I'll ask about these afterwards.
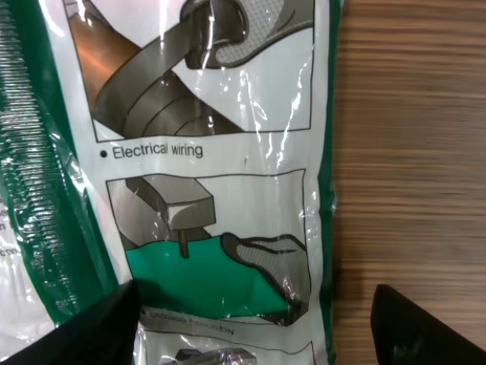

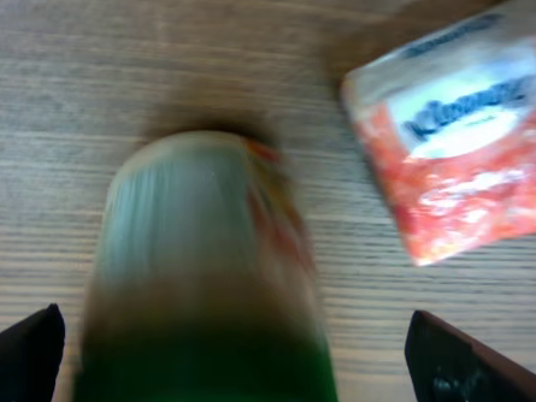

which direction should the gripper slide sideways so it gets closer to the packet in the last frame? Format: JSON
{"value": "right"}
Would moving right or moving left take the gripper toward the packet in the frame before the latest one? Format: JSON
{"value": "left"}
